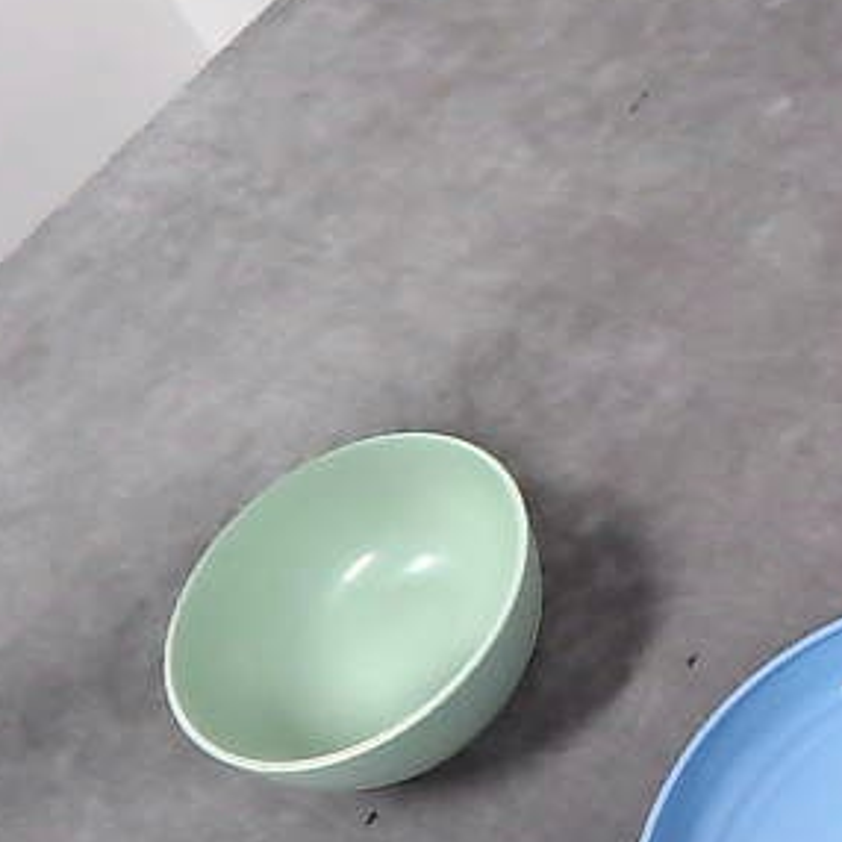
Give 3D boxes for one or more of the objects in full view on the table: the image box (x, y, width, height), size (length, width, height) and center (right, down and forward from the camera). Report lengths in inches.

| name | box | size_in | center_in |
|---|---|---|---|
| green bowl | [165, 433, 377, 356] | [5.6, 5.3, 2.2] | [-0.6, 2.8, 18.6] |

